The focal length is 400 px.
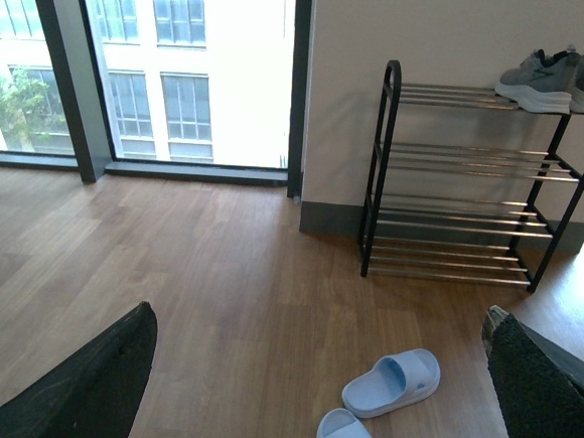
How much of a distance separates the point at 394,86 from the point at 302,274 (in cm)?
50.8

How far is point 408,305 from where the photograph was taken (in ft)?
3.18

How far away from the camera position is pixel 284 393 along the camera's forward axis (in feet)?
2.46

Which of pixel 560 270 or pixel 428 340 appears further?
pixel 560 270

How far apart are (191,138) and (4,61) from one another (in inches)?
32.93

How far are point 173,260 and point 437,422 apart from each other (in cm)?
75.0

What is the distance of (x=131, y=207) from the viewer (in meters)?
1.37

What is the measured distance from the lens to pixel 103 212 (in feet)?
4.36

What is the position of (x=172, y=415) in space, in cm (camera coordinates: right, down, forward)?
(-21.5, 35.5, 70.4)

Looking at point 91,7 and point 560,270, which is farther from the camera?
point 91,7

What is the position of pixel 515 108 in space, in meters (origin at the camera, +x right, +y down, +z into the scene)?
(0.529, -0.262, 0.972)

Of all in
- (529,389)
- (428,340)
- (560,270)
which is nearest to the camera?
(529,389)

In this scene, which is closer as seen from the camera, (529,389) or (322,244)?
(529,389)

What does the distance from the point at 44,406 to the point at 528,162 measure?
131.4cm

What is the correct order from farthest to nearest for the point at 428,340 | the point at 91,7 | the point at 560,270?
the point at 91,7
the point at 560,270
the point at 428,340

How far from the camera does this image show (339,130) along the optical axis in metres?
1.16

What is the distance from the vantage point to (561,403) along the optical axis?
0.242 feet

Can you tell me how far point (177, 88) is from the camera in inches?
67.72

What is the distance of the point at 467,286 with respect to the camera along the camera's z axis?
104.7 cm

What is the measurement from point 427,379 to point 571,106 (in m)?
0.61

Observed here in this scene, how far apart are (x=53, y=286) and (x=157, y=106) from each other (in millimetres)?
1013

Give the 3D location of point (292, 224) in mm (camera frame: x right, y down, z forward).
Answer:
(1, 17, 1300)

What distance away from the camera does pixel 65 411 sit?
6.4 cm
